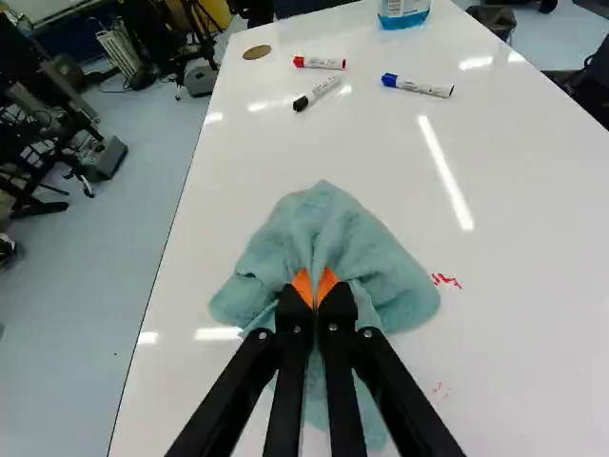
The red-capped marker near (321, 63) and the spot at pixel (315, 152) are 27 cm apart.
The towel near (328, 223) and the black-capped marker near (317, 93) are 34 cm apart.
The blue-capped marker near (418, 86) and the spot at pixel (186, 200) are 41 cm apart.
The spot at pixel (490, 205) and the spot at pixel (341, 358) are 24 cm apart.
